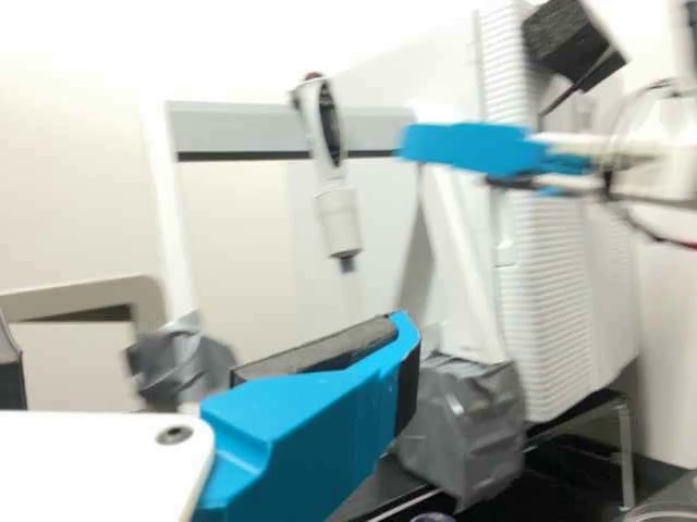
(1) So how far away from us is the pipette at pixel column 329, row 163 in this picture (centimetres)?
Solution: 43
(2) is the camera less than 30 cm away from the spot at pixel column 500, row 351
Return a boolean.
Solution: false
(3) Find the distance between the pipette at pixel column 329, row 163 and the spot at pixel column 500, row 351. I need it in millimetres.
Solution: 238
